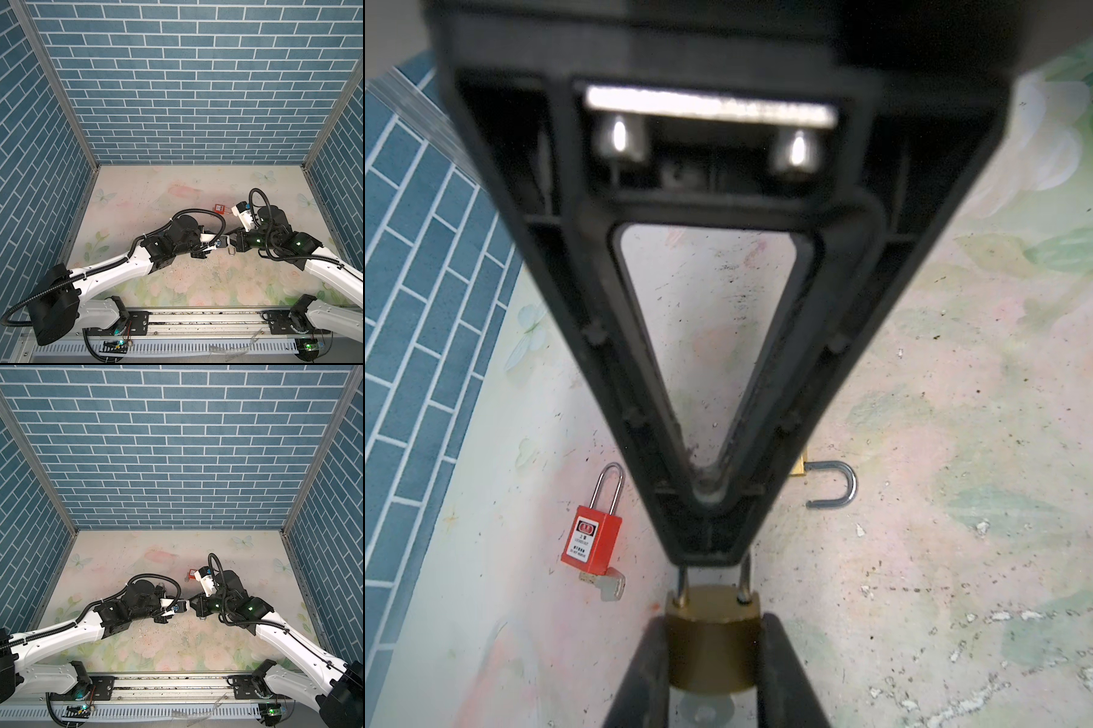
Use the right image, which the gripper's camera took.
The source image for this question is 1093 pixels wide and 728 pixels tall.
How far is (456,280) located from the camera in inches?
24.05

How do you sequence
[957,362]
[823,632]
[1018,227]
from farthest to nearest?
[1018,227] > [957,362] > [823,632]

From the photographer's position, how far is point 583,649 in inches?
11.98

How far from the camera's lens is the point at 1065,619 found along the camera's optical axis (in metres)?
0.187

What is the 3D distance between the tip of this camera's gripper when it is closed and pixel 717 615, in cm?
1.0

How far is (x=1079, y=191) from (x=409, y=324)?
2.320 ft

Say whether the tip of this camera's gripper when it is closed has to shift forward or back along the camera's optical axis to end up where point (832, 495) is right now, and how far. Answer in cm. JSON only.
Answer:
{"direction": "forward", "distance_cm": 17.4}

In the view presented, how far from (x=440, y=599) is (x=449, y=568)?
3.0 centimetres

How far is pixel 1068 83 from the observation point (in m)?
0.313

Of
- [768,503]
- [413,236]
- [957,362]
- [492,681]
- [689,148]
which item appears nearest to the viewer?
[689,148]

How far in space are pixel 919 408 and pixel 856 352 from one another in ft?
0.731

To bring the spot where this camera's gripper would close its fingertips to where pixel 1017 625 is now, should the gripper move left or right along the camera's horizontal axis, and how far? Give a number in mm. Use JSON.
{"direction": "right", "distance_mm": 144}

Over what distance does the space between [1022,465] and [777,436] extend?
214 mm

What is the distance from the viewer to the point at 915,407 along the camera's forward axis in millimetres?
263

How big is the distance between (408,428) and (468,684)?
0.315 metres

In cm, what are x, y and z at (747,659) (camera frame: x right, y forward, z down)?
(0.3, 7.8, 5.5)

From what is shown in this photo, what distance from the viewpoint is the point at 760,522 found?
7.6 cm

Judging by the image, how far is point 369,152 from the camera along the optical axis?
0.545m

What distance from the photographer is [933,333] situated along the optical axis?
27.9 centimetres

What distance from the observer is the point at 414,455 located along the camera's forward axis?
0.513 m

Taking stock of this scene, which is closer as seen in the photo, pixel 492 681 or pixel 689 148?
pixel 689 148

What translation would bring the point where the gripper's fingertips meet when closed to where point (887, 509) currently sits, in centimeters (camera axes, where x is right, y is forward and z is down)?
(10.0, 15.4, 2.4)

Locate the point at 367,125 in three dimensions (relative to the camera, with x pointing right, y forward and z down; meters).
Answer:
(-0.486, 0.552, -0.300)

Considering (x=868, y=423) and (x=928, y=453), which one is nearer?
(x=928, y=453)

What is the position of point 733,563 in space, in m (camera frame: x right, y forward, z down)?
(0.001, 0.078, 0.037)

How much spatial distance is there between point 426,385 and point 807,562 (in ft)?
1.832

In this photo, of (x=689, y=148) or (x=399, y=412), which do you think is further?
(x=399, y=412)
